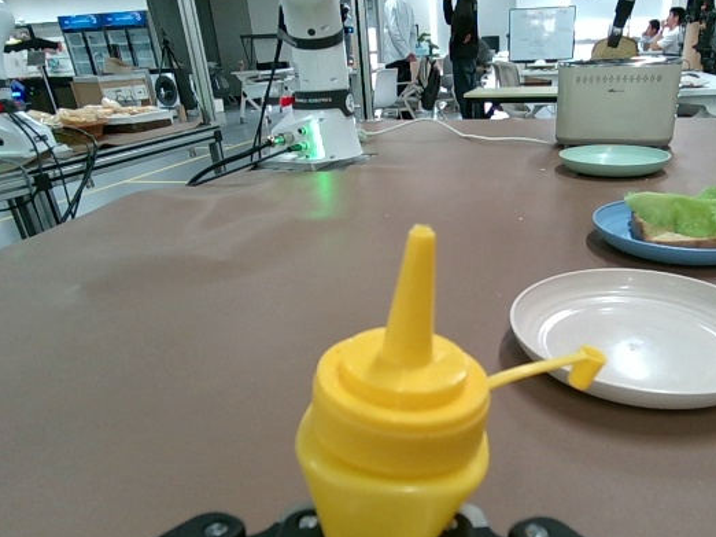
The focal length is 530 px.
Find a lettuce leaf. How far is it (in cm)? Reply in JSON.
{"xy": [698, 216], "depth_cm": 58.9}
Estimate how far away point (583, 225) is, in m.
0.70
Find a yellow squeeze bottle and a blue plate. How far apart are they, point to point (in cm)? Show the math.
Yellow squeeze bottle: at (391, 442), depth ≈ 9.7 cm
Blue plate: at (613, 216), depth ≈ 67.0 cm
Difference in the image plane ≈ 26.8 cm
Depth difference = 67.0 − 9.7 = 57.3 cm
Total distance = √(difference in the image plane² + depth difference²) = √(26.8² + 57.3²) = 63.3 cm
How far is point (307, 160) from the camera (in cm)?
109.6
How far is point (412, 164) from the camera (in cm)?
109.2
